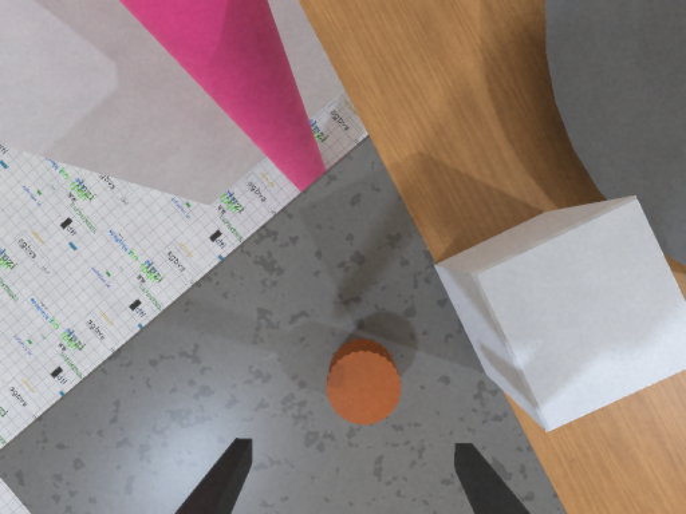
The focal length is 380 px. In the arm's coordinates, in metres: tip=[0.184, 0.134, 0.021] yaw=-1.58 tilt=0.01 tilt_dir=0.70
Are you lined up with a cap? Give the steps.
Cap: at (363, 382)
Spot straight below the gripper: (353, 405)
Error right in the image ≈ 0.004 m
Error up in the image ≈ 0.011 m
Image right, in the arm's axes = (cos(yaw), sin(yaw)) = (cos(-1.58), sin(-1.58)) = (-0.009, -1.000)
Image up, in the arm's axes = (-sin(yaw), cos(yaw)) = (1.000, -0.009)
Move = error right · image right + error up · image up = 0.004 · (-0.009, -1.000) + 0.011 · (1.000, -0.009) = (0.011, -0.004) m
Target = tip + move = (0.184, 0.134) + (0.011, -0.004) = (0.195, 0.130) m
Length of the move = √(0.011² + (-0.004)²) = 0.012 m
Lined up (within 0.02 m)? 0.012 < 0.02, so yes
